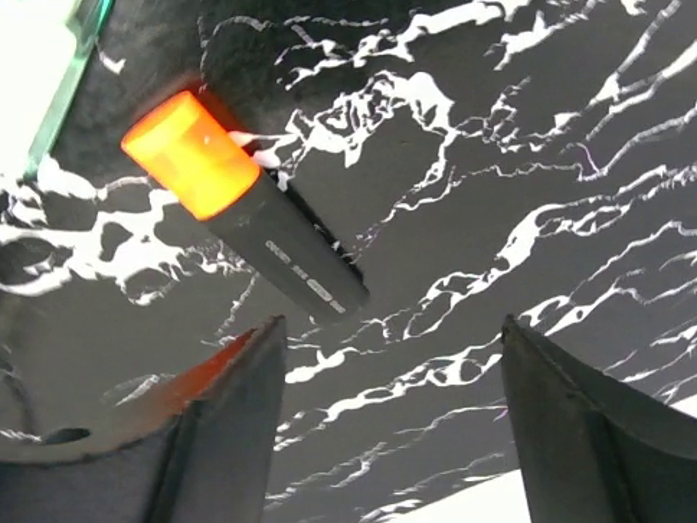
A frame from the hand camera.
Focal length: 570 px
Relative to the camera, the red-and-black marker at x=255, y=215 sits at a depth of 7.5 in.
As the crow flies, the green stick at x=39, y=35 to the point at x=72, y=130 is 1.3 in.
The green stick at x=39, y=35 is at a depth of 5.9 in.
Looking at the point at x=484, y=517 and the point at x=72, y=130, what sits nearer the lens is the point at x=72, y=130.
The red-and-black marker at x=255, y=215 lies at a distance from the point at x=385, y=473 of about 7.7 in.
